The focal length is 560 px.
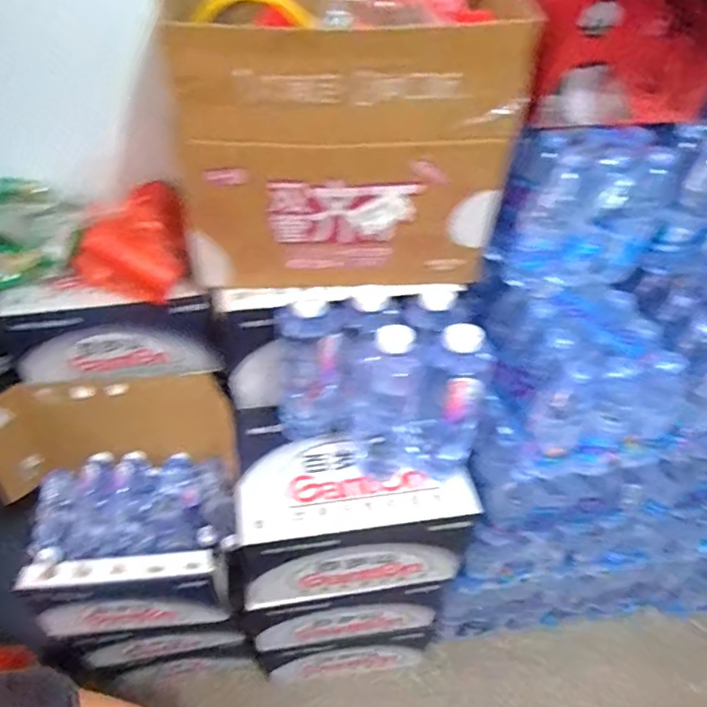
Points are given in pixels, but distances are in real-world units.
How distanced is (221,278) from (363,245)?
0.217m

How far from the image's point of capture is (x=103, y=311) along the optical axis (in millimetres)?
865

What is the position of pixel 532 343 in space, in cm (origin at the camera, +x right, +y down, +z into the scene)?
(26.0, -1.4, 83.9)

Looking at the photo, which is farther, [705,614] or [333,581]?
[705,614]

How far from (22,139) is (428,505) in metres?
0.979

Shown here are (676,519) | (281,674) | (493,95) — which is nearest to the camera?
(493,95)

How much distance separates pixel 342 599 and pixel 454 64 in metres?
0.866

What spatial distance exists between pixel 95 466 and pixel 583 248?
87.0 cm

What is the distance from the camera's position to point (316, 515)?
84.2 centimetres

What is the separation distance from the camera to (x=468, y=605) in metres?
1.118

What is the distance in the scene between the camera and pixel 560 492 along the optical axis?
887mm

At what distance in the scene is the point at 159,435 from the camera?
1.006m

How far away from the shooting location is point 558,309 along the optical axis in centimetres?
83.7

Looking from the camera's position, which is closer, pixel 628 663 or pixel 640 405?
pixel 640 405

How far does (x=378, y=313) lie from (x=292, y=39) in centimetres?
34.7

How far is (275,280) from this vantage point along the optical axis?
2.780ft

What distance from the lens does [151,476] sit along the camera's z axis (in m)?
0.977

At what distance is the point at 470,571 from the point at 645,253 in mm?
611

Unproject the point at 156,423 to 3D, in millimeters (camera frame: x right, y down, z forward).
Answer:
(-362, 128, 998)

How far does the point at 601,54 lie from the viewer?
2.523 feet

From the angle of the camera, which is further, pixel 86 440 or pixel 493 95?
pixel 86 440

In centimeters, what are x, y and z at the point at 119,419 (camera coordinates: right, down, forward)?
(-42.4, 12.0, 98.1)

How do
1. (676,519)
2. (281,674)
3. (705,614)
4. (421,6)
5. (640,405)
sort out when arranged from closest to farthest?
(421,6)
(640,405)
(676,519)
(281,674)
(705,614)
